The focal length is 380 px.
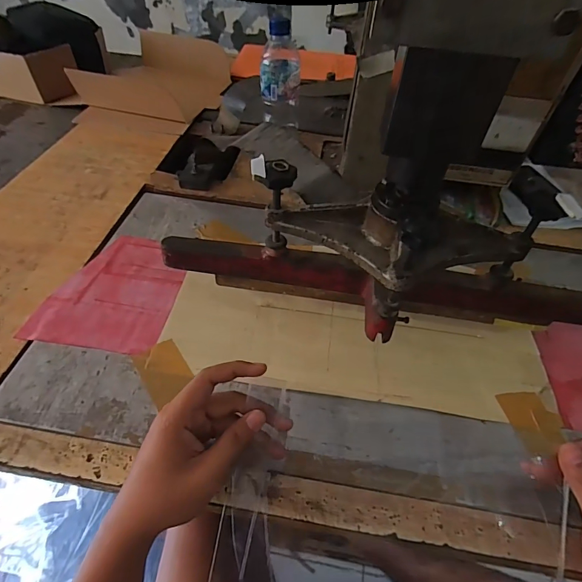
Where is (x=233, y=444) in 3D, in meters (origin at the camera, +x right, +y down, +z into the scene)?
(-0.047, 0.124, 0.305)

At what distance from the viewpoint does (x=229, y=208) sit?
0.63 m

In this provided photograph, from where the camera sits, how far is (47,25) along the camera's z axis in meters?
0.96

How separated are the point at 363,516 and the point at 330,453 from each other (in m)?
0.06

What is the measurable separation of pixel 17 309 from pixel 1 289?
1.82 inches

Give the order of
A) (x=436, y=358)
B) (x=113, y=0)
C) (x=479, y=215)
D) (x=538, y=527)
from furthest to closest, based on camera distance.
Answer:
(x=113, y=0) → (x=479, y=215) → (x=436, y=358) → (x=538, y=527)

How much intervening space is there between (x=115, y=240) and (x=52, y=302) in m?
0.13

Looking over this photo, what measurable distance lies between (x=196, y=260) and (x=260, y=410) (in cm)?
18.9

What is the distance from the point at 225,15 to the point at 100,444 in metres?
1.68

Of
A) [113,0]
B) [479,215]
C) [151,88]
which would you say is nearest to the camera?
[479,215]

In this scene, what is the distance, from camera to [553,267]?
0.57 metres

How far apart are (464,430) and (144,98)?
0.83 metres

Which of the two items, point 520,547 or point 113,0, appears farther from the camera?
point 113,0

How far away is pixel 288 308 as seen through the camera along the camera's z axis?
0.48m

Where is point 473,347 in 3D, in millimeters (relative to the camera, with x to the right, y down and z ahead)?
(221, 68, 457)

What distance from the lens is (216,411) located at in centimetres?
32.1

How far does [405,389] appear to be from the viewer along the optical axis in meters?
0.41

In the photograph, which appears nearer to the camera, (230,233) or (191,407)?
(191,407)

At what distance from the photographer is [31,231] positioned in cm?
55.7

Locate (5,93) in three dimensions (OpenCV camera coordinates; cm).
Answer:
(-66.8, -46.1, 88.5)

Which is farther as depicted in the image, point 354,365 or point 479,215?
point 479,215

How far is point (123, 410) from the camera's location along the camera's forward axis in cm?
38.2

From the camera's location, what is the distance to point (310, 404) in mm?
396
